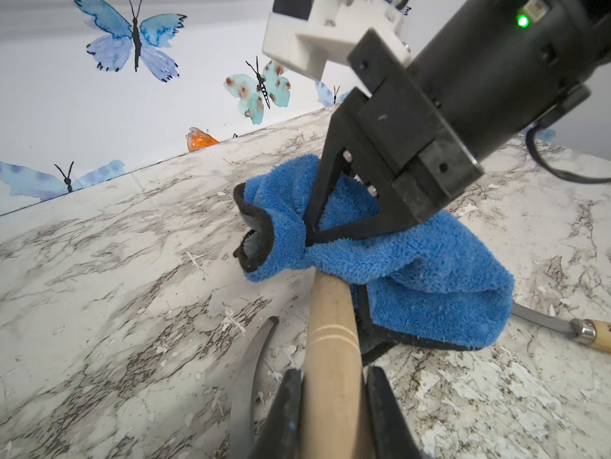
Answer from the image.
In this photo, does point (437, 318) lie less than 200 mm from the point the shot was taken from?
Answer: yep
Point (165, 343) — depth? Answer in a sentence.
Answer: Relative to the camera, point (165, 343) sits at a depth of 217 mm.
Which is closer to where the photo was taken from, point (56, 339) or point (325, 171)? Answer in a sentence.
Answer: Depth-wise, of point (56, 339) and point (325, 171), the nearer is point (325, 171).
Depth of point (161, 226) from the viewer? Answer in a sentence.
Answer: The depth of point (161, 226) is 321 mm.
Distance of point (287, 18) from the lens? Answer in a sentence.
Answer: The photo places point (287, 18) at a depth of 129 mm.
